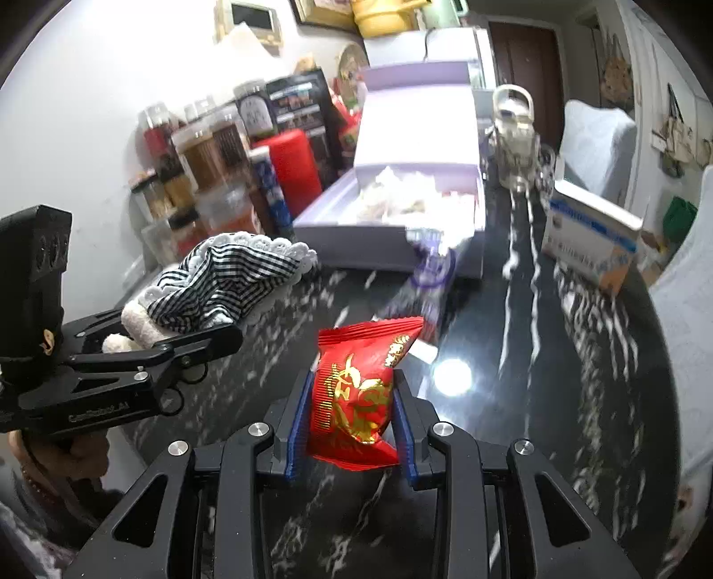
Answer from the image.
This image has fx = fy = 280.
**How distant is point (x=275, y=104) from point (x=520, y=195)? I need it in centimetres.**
Around 48.9 centimetres.

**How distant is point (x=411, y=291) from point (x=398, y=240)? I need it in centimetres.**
Around 7.7 centimetres.

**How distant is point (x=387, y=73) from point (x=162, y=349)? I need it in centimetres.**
Around 60.5 centimetres.

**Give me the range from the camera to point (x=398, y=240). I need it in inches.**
The depth is 11.0 inches.

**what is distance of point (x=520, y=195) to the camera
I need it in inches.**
Approximately 15.5 inches.

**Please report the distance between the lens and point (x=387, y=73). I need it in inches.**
16.3 inches from the camera.

